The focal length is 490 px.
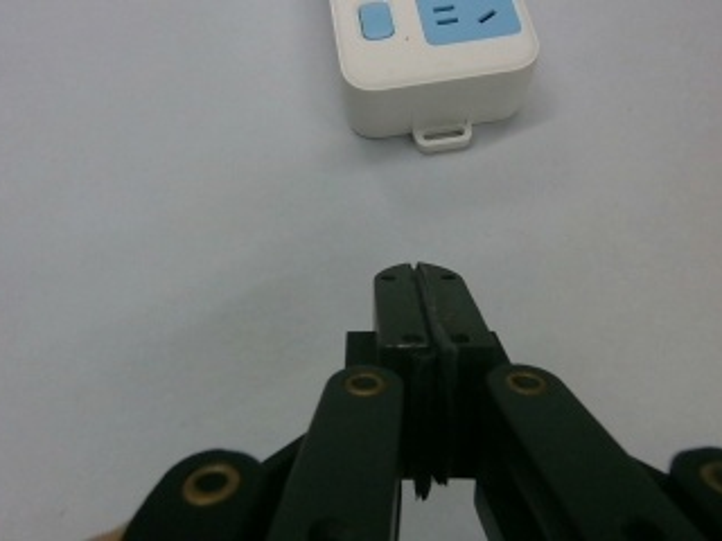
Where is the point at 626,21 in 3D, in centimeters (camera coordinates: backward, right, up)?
(-20.9, 11.6, 10.9)

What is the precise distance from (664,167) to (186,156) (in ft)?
0.604

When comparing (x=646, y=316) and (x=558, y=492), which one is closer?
(x=558, y=492)

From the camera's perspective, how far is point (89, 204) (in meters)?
0.190

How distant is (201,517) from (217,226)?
14.1 cm

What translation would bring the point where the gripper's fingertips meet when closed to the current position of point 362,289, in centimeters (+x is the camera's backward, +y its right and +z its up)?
(-5.6, -1.2, 0.1)

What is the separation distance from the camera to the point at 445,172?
0.185 meters

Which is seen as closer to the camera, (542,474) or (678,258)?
(542,474)

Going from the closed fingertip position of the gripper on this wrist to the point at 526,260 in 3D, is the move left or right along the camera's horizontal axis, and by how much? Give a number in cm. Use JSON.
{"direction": "right", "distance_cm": 4.5}

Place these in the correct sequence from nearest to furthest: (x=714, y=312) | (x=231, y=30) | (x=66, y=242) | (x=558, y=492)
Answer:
(x=558, y=492), (x=714, y=312), (x=66, y=242), (x=231, y=30)

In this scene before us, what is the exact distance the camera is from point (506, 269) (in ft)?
0.553

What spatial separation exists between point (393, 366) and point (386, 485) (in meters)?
0.028

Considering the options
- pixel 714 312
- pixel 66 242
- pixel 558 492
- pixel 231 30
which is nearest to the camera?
pixel 558 492

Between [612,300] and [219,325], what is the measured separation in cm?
13.3

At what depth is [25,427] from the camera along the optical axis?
0.158 metres

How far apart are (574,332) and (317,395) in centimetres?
8.6

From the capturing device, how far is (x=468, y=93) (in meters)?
0.172

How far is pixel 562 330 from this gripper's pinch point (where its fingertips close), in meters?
0.072

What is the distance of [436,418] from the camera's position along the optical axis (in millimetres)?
81

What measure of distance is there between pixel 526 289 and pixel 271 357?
0.291ft

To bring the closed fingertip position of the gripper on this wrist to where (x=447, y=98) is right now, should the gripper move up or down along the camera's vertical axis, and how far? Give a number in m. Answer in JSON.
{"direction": "up", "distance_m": 0.069}

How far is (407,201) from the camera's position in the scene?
0.181 meters

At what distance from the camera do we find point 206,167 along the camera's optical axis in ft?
0.632

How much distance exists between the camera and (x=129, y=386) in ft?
0.529

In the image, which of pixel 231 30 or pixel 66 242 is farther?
pixel 231 30

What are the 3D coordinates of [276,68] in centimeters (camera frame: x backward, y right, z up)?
(-21.0, -3.6, 8.6)

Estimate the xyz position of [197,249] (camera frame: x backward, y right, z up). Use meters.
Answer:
(-0.179, -0.059, 0.008)
